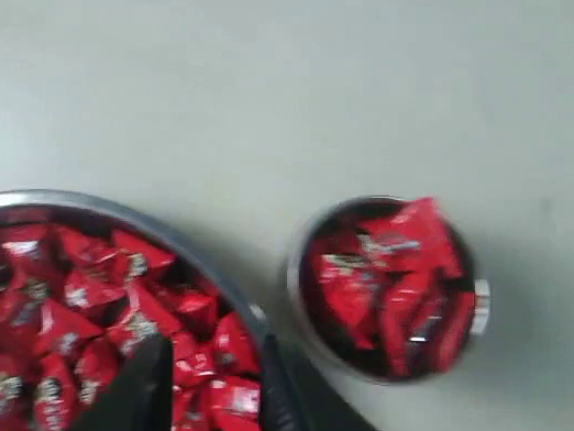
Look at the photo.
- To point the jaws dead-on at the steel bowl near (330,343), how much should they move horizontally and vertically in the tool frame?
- 40 millimeters right / 34 millimeters down
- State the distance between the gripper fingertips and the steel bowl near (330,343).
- 84 millimeters
